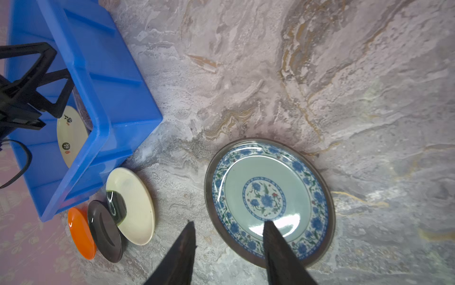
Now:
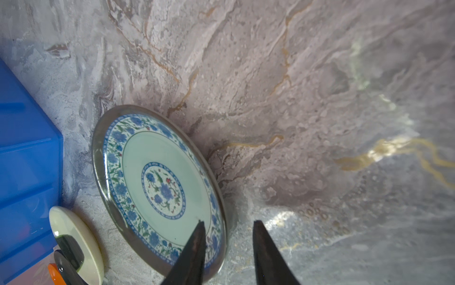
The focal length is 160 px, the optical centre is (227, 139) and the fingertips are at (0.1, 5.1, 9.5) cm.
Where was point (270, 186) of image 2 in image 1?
[363, 228]
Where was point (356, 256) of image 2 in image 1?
out of view
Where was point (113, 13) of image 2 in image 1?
[284, 72]
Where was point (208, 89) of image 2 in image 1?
[344, 155]
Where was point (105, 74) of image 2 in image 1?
[248, 102]
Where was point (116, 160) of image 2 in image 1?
[228, 163]
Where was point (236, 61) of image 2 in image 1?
[376, 151]
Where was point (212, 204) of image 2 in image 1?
[311, 224]
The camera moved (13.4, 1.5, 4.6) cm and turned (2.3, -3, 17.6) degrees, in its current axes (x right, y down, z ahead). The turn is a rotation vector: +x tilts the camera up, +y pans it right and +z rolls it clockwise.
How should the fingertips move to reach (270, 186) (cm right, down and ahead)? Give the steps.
In image 1: (363, 228)
Lens distortion: small
With the camera's turn undone = (363, 228) rotated by (-2.3, 3, -17.6) degrees = (404, 191)
Disparity in x = 404 - 270 = 134 px
Pixels from centre = 404 - 227 = 177 px
Depth = (focal length * move right - pixels from centre * move ahead) / disparity = (160 * 13.4 - 177 * 4.6) / 134 = (2144 - 814.2) / 134 = 1329.8 / 134 = 9.9 cm
Right of the camera ~ 2.7 cm
Down from the camera ~ 2.7 cm
Offset = (right, down, depth) - fingertips = (2.7, 2.7, 9.9) - (0.1, 5.1, 9.5) = (2.6, -2.4, 0.4) cm
Between the fingers? no
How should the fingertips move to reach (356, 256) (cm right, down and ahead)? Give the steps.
In image 1: out of view, so can't triangulate
Depth ~ 8.9 cm
Right of the camera ~ 7.2 cm
Down from the camera ~ 6.1 cm
Offset = (right, down, depth) - fingertips = (7.2, 6.1, 8.9) - (0.1, 5.1, 9.5) = (7.1, 1.0, -0.6) cm
Between the fingers? no
